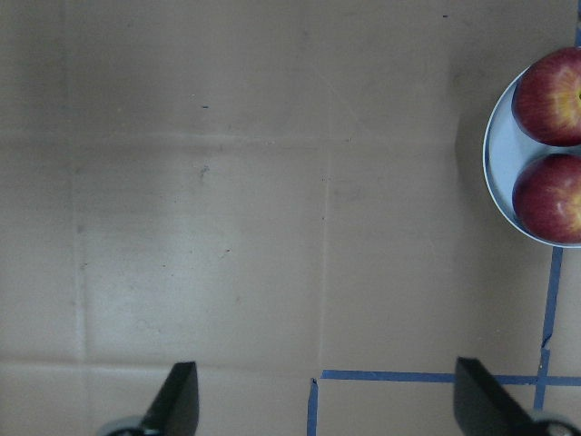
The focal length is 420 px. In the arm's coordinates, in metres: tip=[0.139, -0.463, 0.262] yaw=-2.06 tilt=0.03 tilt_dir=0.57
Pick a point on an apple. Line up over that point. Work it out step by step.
Apple: at (547, 91)
Spot straight below the gripper: (312, 256)
Offset right in the picture ~ 0.186 m
Offset up in the picture ~ 0.141 m
Picture right, in the arm's axes = (cos(yaw), sin(yaw)) = (cos(-2.06), sin(-2.06)) = (-0.470, -0.883)
Picture up, in the arm's axes = (-sin(yaw), cos(yaw)) = (0.883, -0.470)
Move = offset right * picture right + offset up * picture up = 0.186 * (-0.470, -0.883) + 0.141 * (0.883, -0.470) = (0.037, -0.231) m
New position = tip + move = (0.139, -0.463) + (0.037, -0.231) = (0.176, -0.694) m
Length of the move = sqrt(0.037**2 + (-0.231)**2) = 0.234 m
Lined up before moving (within 0.02 m)? 0.234 >= 0.02, so no
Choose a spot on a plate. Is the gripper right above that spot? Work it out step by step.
Plate: at (509, 150)
Spot straight below the gripper: (312, 256)
Offset right in the picture ~ 0.186 m
Offset up in the picture ~ 0.099 m
Picture right, in the arm's axes = (cos(yaw), sin(yaw)) = (cos(-2.06), sin(-2.06)) = (-0.470, -0.883)
Picture up, in the arm's axes = (-sin(yaw), cos(yaw)) = (0.883, -0.470)
Move = offset right * picture right + offset up * picture up = 0.186 * (-0.470, -0.883) + 0.099 * (0.883, -0.470) = (0.000, -0.211) m
New position = tip + move = (0.139, -0.463) + (0.000, -0.211) = (0.139, -0.674) m
Length of the move = sqrt(0.000**2 + (-0.211)**2) = 0.211 m
Lined up (within 0.02 m)? 0.211 >= 0.02, so no
